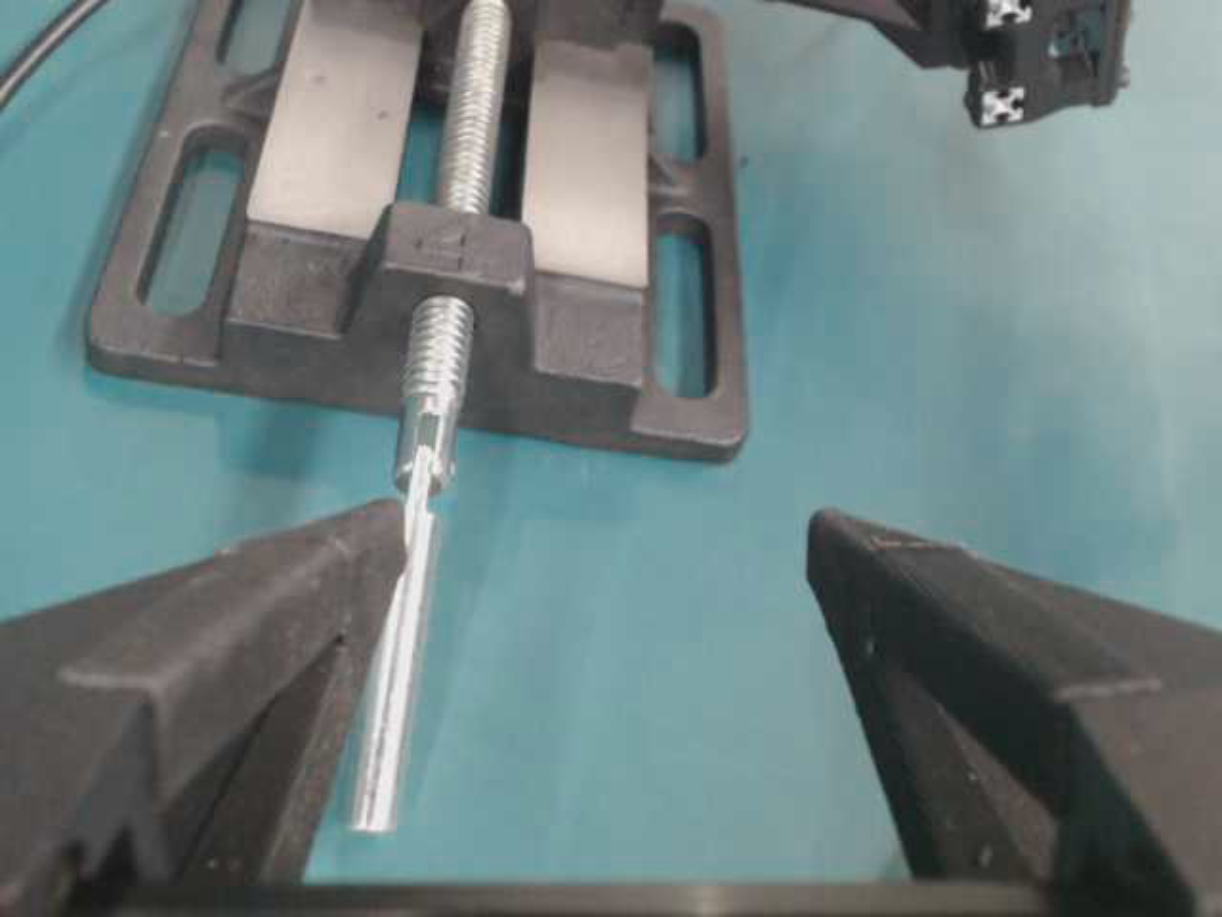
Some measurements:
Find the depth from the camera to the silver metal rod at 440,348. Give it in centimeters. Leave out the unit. 25.4
